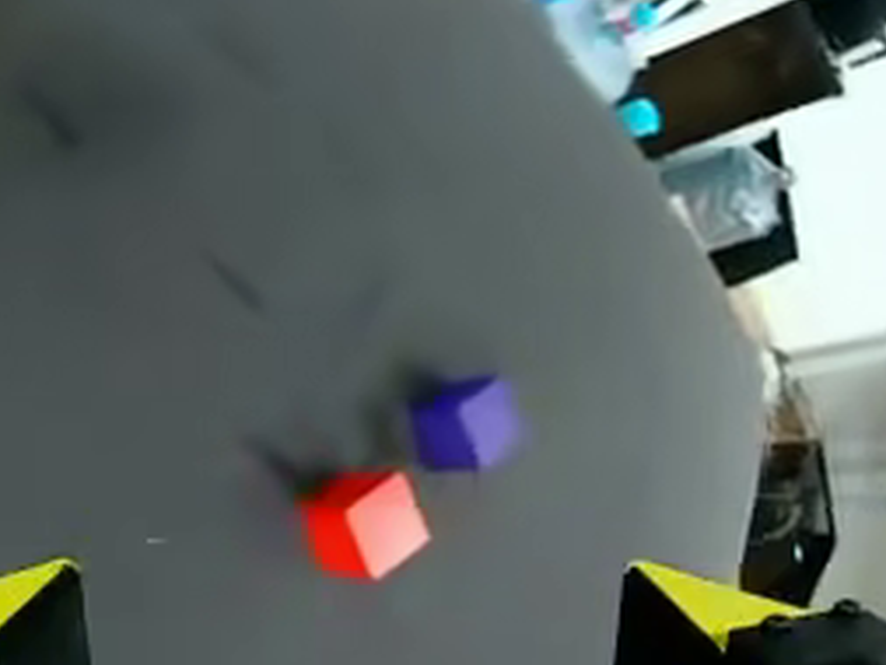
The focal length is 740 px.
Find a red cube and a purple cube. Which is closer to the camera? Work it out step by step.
Red cube: at (369, 530), depth ≈ 25.2 cm
Purple cube: at (471, 418), depth ≈ 29.8 cm
Comparison: 25.2 < 29.8
Closer to the camera: red cube
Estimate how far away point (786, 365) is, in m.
2.574
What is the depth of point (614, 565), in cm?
40.1
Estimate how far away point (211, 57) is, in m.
0.281
